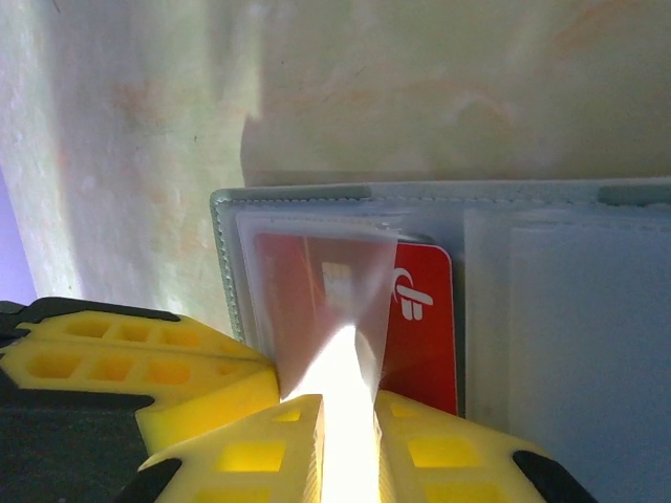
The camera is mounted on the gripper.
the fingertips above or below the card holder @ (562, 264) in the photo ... below
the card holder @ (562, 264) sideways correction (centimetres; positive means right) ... 3.2
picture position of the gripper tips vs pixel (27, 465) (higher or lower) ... higher
